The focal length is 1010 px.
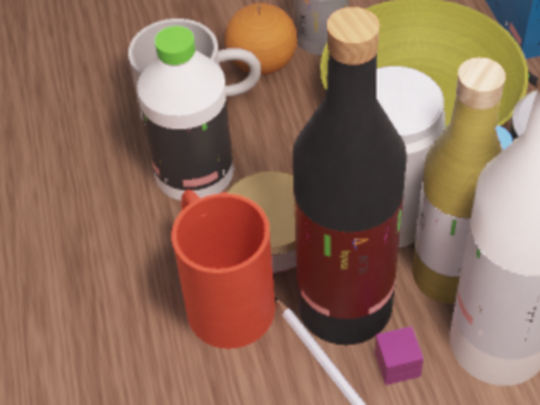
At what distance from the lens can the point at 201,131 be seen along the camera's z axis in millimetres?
813

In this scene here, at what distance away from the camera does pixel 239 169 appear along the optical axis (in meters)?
0.901

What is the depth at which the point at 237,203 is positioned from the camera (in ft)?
2.469

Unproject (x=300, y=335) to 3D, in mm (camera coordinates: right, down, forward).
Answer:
(24, 103, 791)

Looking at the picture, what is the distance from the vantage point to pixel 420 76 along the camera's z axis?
2.490 feet

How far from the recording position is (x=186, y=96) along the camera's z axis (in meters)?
0.789

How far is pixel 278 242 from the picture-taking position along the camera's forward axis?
2.653 ft

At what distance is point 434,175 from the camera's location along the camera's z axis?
70.5 centimetres

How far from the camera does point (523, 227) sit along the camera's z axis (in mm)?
613

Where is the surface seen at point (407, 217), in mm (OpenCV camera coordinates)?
(109, 12, 804)

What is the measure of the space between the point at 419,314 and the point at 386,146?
0.214 metres

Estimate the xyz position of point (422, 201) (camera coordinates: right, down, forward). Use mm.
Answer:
(112, 0, 741)

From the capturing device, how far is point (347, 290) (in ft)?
2.388
